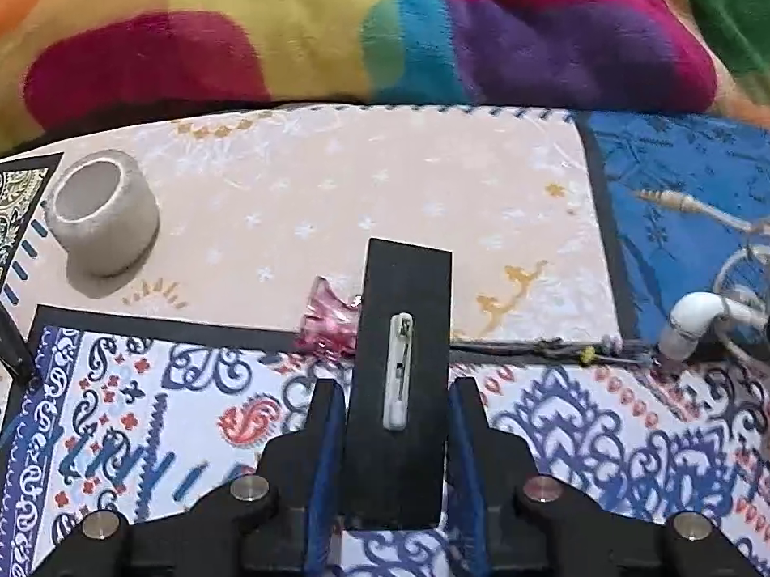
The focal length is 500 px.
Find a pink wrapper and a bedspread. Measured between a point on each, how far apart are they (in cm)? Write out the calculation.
Pink wrapper: pixel (329, 320), depth ≈ 13.6 cm
Bedspread: pixel (559, 437), depth ≈ 11.8 cm
Gap in the image plane ≈ 6.7 cm
Depth gap = 13.6 − 11.8 = 1.8 cm
Distance = √(gap in the image plane² + depth gap²) = √(6.7² + 1.8²) = 6.9 cm
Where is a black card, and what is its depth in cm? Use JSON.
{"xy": [404, 380], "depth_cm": 12.1}
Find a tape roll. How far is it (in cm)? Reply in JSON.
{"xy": [104, 214], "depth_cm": 12.8}
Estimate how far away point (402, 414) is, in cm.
11.7
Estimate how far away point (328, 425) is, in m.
0.101
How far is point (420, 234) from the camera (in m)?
0.152
